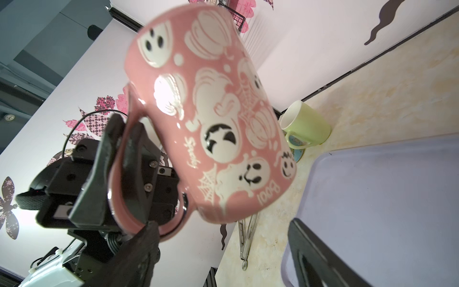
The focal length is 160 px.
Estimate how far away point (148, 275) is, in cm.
8.4
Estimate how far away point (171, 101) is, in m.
0.09
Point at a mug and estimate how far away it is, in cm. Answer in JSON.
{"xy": [306, 128], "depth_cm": 39.5}
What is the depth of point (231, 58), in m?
0.09
